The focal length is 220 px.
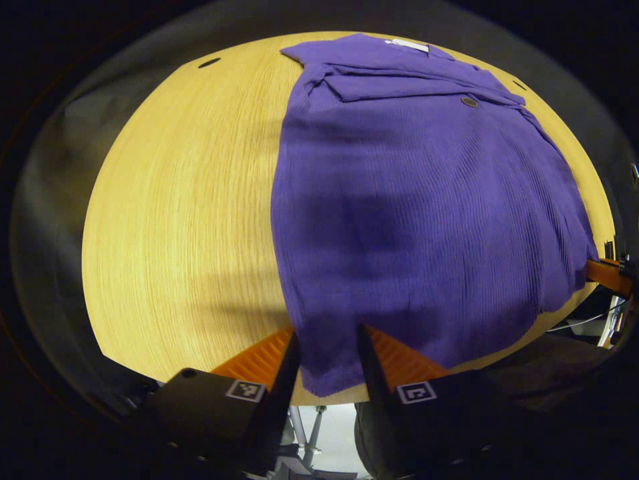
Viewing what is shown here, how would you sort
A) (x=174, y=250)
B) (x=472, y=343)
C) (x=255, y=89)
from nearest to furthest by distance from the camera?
(x=472, y=343) < (x=174, y=250) < (x=255, y=89)

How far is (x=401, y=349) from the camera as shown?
97mm

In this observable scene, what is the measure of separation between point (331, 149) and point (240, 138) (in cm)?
10.0

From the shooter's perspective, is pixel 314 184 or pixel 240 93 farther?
pixel 240 93

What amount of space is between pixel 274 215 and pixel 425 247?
0.117 meters

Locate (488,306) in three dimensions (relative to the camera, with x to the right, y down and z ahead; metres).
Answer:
(0.139, 0.062, 0.128)

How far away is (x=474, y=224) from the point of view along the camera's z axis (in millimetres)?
143

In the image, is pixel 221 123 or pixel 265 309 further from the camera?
pixel 221 123

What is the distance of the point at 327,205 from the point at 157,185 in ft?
0.669

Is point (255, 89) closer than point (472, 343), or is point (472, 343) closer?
point (472, 343)

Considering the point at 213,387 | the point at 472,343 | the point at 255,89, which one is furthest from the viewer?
the point at 255,89

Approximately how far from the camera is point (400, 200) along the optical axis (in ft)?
0.498

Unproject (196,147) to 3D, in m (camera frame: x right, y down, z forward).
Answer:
(-0.141, -0.120, 0.192)

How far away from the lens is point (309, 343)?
0.133 meters

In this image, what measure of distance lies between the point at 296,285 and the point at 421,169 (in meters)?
0.145

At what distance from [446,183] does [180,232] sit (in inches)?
9.73

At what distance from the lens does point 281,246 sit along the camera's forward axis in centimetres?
15.4

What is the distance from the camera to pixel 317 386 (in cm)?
12.9

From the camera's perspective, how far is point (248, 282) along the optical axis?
15.9 centimetres

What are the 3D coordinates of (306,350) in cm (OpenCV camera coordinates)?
(-1.0, 8.8, 13.2)

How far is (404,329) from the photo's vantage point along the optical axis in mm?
133

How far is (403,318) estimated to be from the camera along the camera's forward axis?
0.135m

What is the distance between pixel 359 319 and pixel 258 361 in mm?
77
